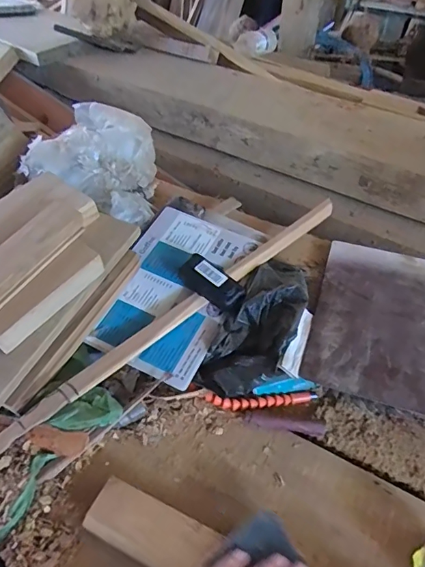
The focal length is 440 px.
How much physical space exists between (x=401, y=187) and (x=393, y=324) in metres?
0.38

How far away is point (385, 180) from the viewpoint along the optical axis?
3.068 ft

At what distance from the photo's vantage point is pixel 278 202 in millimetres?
1061

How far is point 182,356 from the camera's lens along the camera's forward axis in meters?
0.64

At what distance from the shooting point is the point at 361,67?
1.72 m

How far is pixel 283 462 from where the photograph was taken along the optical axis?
1.901 feet

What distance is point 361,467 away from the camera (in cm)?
59.1

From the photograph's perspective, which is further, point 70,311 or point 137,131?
point 137,131

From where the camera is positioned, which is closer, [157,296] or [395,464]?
[395,464]

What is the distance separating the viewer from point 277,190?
107.9 centimetres

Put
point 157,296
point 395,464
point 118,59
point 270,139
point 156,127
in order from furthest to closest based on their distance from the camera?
point 118,59 → point 156,127 → point 270,139 → point 157,296 → point 395,464

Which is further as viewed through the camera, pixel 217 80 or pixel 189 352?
pixel 217 80

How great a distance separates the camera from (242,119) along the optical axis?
3.551ft

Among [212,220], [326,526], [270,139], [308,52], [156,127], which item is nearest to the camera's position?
[326,526]

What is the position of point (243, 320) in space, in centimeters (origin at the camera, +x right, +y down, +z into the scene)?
(4.7, 5.6, 66.1)

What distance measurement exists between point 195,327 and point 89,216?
0.23 meters

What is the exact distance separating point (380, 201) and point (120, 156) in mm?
562

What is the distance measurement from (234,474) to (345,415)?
0.608 ft

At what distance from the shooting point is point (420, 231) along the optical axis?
95.4 cm

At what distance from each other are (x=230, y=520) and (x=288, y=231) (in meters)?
0.46

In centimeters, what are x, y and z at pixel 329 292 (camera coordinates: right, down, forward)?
(18.7, 1.4, 70.4)

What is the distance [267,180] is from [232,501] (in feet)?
2.53

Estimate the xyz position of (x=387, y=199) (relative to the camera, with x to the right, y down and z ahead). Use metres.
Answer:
(0.380, -0.183, 0.956)
